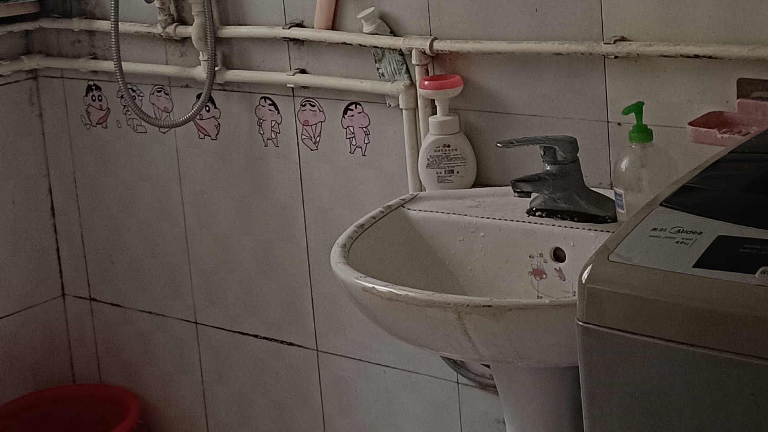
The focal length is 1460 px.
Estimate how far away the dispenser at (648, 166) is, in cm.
183.6
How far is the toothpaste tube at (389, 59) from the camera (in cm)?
228.2
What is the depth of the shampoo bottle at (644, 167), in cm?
183.6
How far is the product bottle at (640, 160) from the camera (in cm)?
183.6
